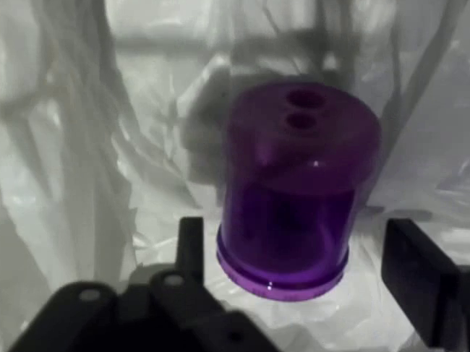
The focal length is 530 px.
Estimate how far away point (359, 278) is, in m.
0.22
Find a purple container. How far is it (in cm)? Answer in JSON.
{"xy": [301, 127], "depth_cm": 15.2}
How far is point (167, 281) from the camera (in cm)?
12.2
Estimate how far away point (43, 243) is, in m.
0.17
